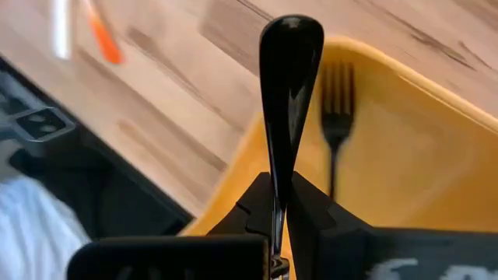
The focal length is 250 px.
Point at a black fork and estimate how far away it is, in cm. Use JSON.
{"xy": [336, 101], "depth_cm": 17.1}
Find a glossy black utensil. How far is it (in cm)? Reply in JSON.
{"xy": [290, 86], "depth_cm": 7.0}
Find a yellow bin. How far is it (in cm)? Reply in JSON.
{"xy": [405, 140], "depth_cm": 16.7}
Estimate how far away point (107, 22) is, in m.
0.23
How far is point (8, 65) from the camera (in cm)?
32.0
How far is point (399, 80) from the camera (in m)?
0.15
